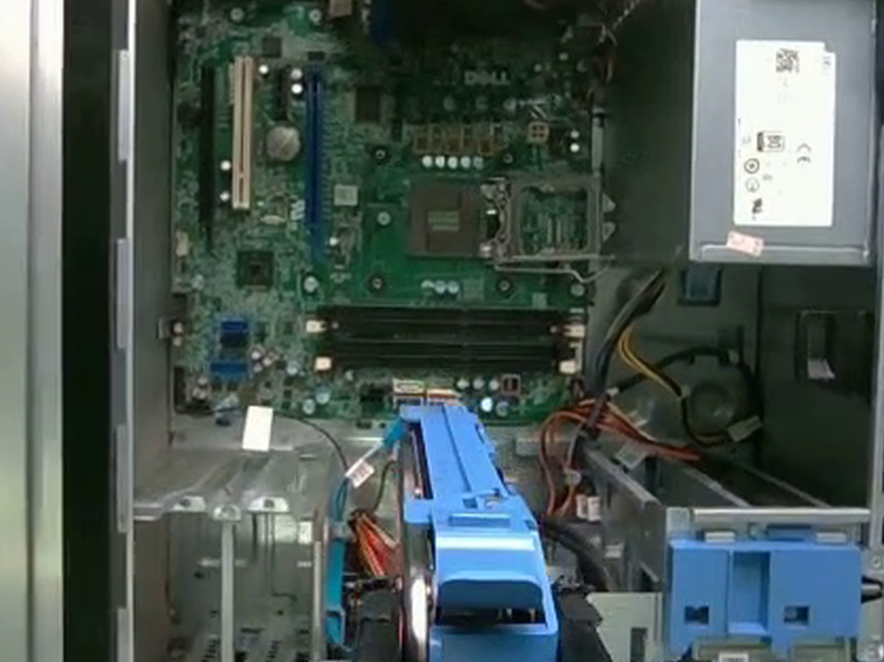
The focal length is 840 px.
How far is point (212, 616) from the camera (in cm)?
50.7
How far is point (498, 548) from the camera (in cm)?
14.0
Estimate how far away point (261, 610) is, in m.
0.51
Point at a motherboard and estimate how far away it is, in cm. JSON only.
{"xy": [394, 218], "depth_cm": 48.8}
